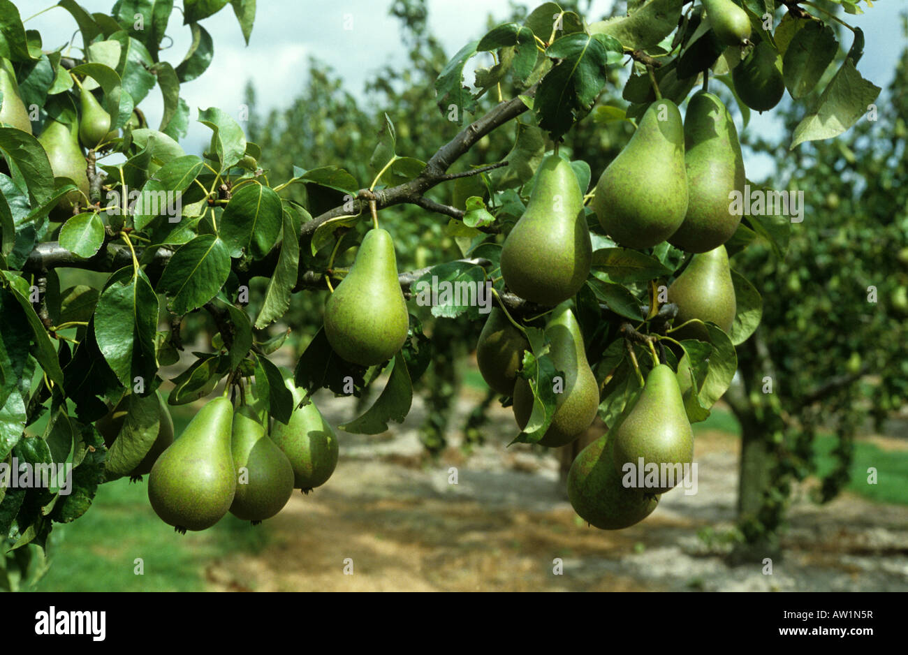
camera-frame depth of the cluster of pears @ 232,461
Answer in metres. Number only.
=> 0.747
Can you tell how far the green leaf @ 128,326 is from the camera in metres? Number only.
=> 0.704
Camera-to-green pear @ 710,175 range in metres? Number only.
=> 0.716
